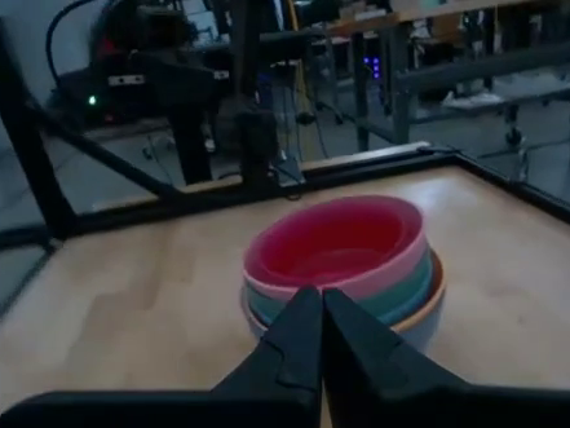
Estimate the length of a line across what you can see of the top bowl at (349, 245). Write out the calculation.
True span ≈ 14.5 cm
Edge pixels: (244, 257), (425, 241)
Span in pixels = √((425 − 244)² + (257 − 241)²) = 182 px
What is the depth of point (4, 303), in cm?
57.3
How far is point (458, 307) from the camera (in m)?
0.411
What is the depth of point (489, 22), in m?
2.508
